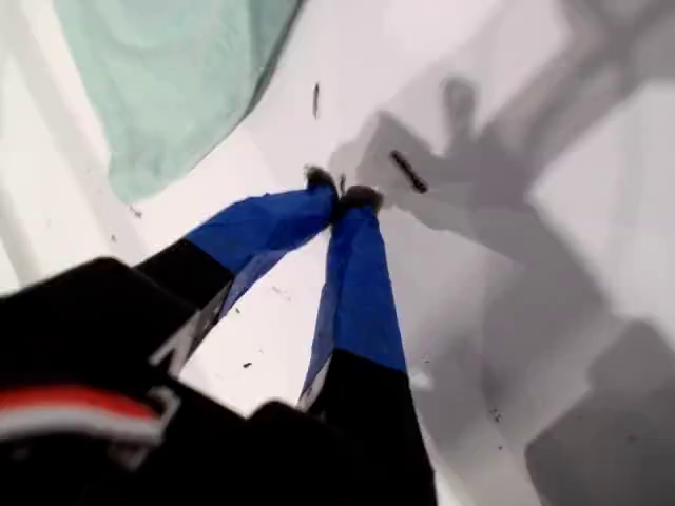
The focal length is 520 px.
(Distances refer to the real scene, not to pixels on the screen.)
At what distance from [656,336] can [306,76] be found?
134 millimetres

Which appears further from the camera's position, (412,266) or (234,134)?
(234,134)

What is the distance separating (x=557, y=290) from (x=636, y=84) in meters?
0.06

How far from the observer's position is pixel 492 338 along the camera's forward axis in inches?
6.31

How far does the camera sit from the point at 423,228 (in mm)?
166

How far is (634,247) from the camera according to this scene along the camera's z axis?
12.9 cm

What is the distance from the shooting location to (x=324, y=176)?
0.19 metres

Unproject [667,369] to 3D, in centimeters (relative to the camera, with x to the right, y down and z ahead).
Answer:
(8.3, 2.9, 13.1)

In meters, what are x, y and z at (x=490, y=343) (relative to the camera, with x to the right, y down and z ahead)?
(0.048, 0.028, 0.161)

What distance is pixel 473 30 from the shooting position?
141 mm

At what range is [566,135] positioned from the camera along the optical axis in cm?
13.3

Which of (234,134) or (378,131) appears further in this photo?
(234,134)

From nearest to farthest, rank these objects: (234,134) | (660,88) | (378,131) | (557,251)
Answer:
(660,88), (557,251), (378,131), (234,134)

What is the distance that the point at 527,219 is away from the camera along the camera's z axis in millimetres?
144

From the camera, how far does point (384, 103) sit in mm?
165

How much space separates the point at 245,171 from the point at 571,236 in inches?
5.13

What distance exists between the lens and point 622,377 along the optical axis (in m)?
0.14

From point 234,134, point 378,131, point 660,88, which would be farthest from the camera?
point 234,134

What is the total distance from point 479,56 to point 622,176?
49mm

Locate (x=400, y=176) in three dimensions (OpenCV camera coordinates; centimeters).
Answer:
(2.1, -2.5, 16.7)

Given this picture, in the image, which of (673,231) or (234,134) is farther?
(234,134)

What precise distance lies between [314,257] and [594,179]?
100 mm
